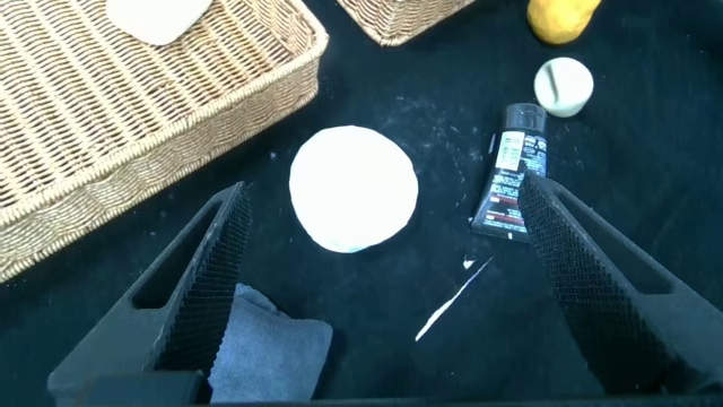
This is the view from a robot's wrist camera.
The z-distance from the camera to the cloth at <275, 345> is 23.4 cm.
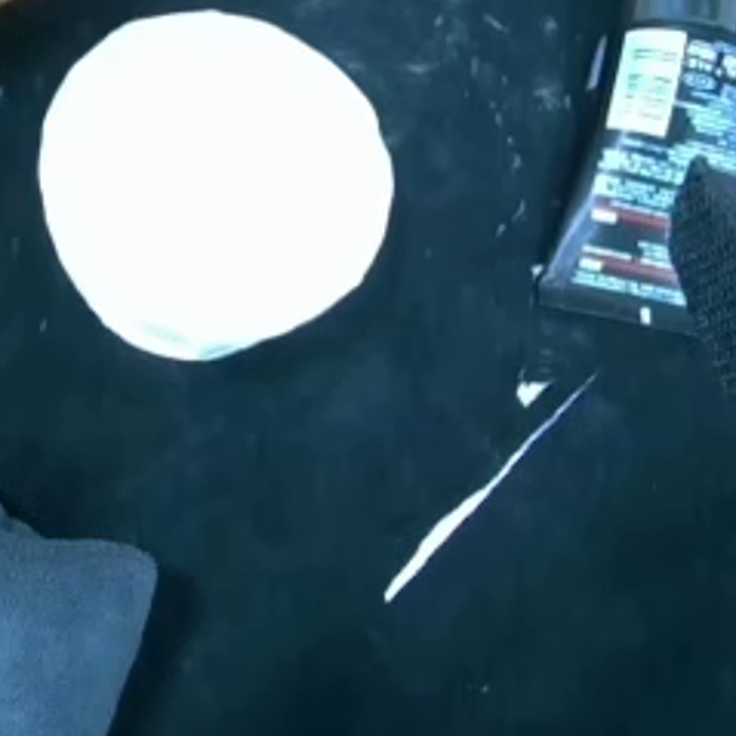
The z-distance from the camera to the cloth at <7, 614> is 23.3 cm.
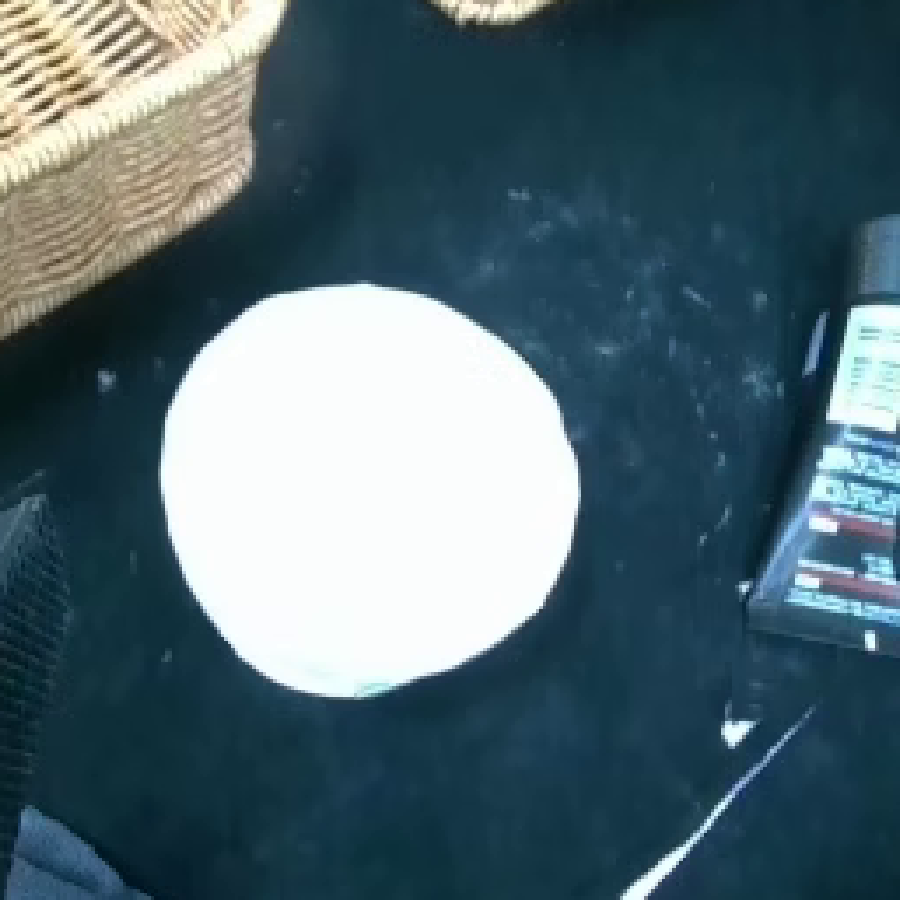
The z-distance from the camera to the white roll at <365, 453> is 27.8 cm.
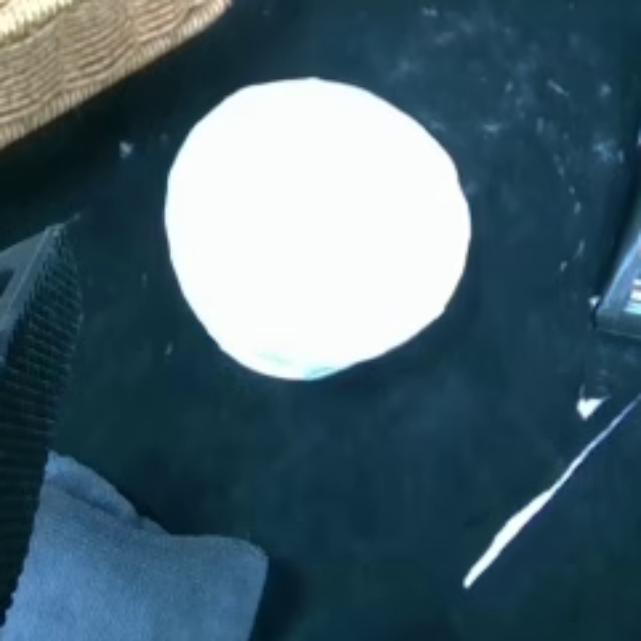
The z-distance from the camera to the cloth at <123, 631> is 23.0 cm.
